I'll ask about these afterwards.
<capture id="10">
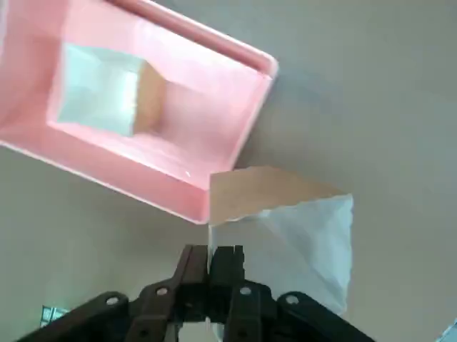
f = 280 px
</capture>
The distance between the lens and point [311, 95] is 422 mm.
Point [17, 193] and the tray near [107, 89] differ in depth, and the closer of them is the tray near [107, 89].
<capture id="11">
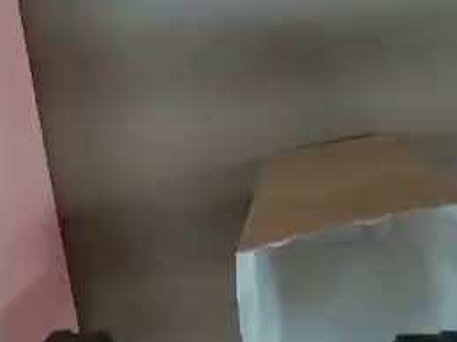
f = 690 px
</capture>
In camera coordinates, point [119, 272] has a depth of 324 mm.
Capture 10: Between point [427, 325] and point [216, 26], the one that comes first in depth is point [216, 26].
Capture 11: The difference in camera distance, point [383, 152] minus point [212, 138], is -40 mm.
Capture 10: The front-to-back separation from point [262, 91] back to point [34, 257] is 207 mm.
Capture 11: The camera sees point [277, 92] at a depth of 294 mm.
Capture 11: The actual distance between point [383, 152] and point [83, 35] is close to 134 mm.
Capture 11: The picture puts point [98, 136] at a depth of 304 mm.
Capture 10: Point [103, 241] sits 523 mm from the camera.
